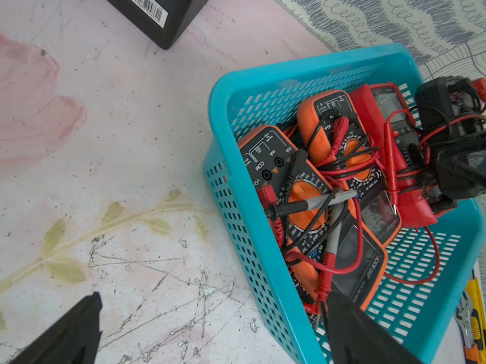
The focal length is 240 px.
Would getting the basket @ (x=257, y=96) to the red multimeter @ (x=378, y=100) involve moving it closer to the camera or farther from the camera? farther
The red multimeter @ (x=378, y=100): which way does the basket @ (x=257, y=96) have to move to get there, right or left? right
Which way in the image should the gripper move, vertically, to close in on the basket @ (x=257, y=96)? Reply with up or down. up
